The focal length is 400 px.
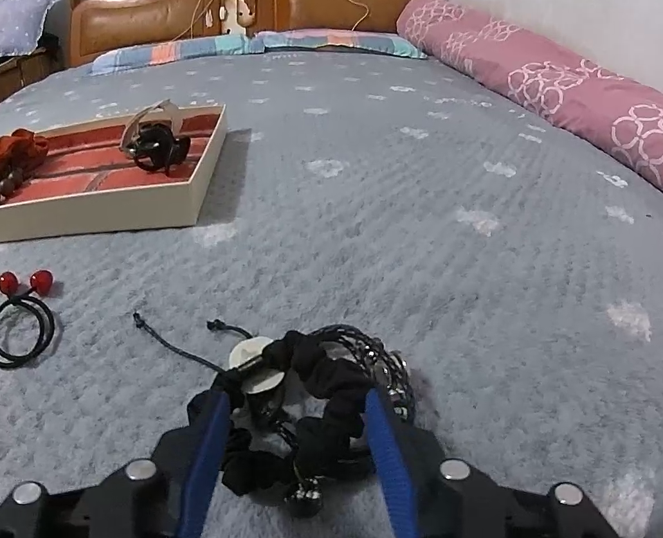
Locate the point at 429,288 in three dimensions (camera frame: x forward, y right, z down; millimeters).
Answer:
(221, 56, 11)

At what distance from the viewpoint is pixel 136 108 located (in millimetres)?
603

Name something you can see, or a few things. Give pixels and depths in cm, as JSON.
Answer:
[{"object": "black scrunchie", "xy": [327, 384], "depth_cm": 13.3}]

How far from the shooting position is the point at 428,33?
1279mm

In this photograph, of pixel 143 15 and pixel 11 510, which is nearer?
pixel 11 510

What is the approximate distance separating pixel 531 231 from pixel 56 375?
0.327m

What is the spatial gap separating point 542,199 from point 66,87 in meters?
1.373

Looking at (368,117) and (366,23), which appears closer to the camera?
(368,117)

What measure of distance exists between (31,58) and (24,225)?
71.38 inches

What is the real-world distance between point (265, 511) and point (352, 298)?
0.398ft

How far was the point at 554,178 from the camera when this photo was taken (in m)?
0.381

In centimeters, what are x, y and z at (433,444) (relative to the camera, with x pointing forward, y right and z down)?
(8.2, 2.4, 3.9)

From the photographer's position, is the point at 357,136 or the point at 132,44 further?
the point at 132,44

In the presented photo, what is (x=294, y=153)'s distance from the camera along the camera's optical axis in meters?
0.387

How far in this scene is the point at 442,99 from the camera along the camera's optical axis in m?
0.678

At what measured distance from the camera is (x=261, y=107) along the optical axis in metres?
0.573

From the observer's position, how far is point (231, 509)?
116mm

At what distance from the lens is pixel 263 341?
0.533 ft
